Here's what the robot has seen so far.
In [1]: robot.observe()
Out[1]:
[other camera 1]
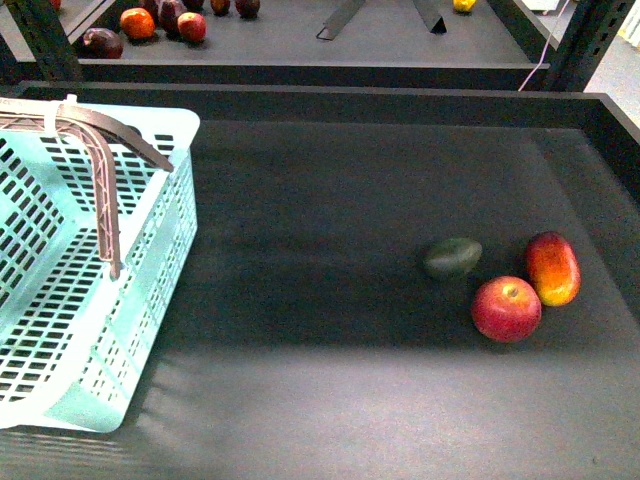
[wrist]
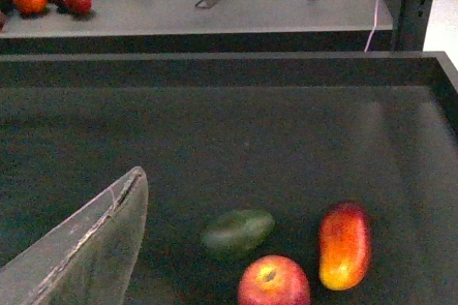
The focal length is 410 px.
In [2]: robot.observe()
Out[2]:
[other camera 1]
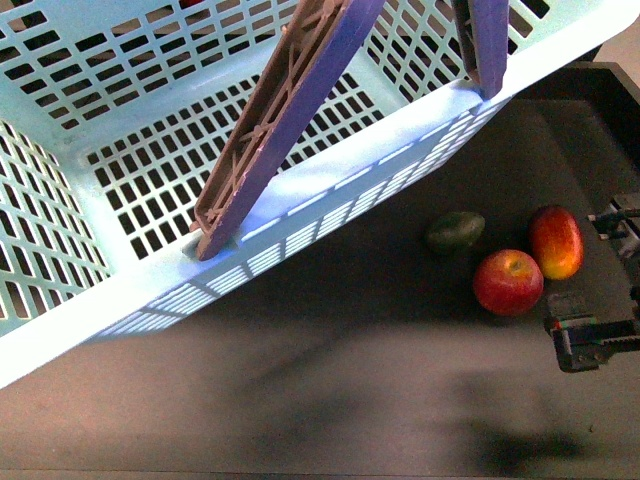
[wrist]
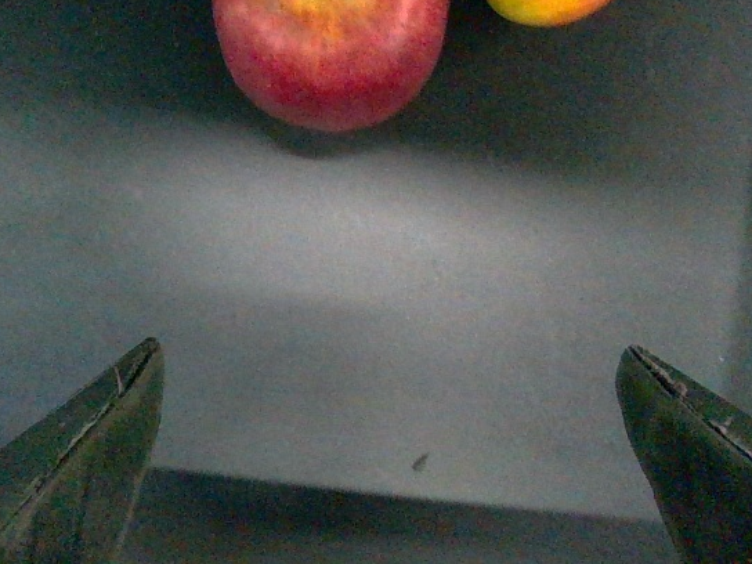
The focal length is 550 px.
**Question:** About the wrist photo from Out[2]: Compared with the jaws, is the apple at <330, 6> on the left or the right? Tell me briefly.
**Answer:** Left, no doubt.

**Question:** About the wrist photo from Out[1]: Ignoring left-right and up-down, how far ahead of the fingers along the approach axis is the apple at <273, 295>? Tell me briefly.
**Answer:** 0.192m or so.

